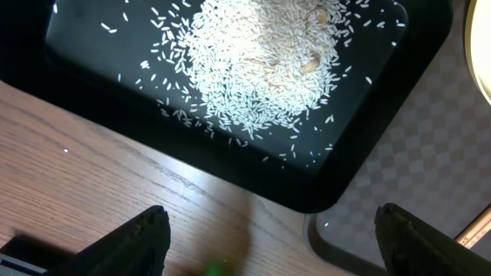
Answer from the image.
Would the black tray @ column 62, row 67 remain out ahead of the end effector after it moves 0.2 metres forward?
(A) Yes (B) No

B

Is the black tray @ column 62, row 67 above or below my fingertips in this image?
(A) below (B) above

B

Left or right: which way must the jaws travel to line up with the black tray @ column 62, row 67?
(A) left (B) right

A

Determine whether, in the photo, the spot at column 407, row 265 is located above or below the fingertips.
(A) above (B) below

B

